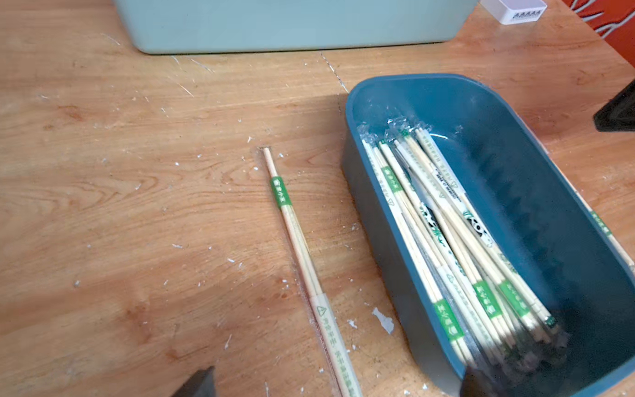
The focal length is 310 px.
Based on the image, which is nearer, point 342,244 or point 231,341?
point 231,341

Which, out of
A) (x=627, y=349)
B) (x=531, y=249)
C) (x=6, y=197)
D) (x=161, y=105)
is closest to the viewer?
(x=627, y=349)

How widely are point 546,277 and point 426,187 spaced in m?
0.124

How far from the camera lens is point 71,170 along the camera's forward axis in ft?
0.804

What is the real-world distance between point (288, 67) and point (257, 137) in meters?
0.102

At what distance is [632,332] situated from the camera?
0.188 m

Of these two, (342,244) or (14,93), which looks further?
(14,93)

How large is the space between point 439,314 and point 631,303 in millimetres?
128

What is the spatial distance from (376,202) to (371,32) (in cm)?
24.2

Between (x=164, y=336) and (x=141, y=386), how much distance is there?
2.6 cm

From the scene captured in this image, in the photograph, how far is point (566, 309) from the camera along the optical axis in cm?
24.0

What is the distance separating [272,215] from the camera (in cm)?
25.3

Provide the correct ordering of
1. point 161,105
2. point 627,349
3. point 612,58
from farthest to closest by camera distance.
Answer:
point 612,58 → point 161,105 → point 627,349

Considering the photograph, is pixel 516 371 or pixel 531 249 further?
pixel 531 249

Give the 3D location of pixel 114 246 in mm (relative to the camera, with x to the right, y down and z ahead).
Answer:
(-139, 31, 221)

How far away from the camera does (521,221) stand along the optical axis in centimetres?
27.2

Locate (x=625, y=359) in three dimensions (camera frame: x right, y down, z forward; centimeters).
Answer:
(18.4, 9.1, 17.1)

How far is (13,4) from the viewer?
324mm

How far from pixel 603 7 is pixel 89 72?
0.863 m

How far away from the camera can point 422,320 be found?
0.584 ft

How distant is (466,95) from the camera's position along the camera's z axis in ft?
0.954

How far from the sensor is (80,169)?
9.71 inches

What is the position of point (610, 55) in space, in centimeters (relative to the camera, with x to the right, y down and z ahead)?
(50.2, -22.9, 50.5)
